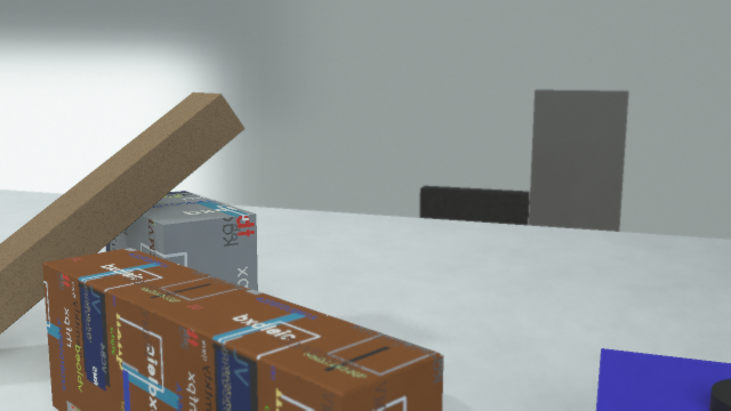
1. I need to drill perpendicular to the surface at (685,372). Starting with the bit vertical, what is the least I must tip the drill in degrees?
0°
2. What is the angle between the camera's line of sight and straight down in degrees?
80°
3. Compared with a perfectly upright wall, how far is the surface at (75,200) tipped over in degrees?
55°
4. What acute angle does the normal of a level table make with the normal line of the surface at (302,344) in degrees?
0°
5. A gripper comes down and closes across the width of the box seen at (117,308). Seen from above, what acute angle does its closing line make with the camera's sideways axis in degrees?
45°
